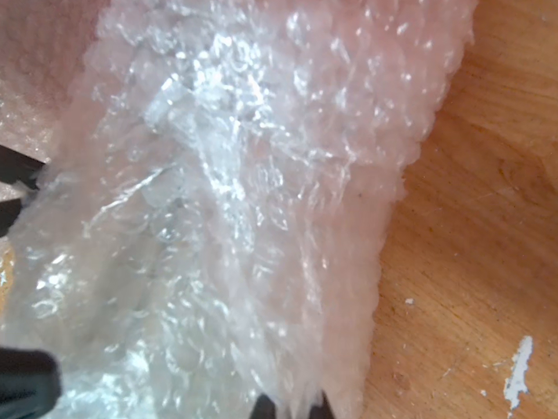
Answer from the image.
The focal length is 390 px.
The z-distance from the camera to the surface at x=522, y=124 is 16.2 centimeters.
Looking through the camera, the surface at x=528, y=151 is about 16.1 centimeters away.
The scene depth at the surface at x=497, y=361 is 16.4 centimeters.
The estimated depth of the surface at x=423, y=222 from the camera is 17.2 centimeters.
The surface at x=453, y=166 is at a depth of 16.9 centimeters.
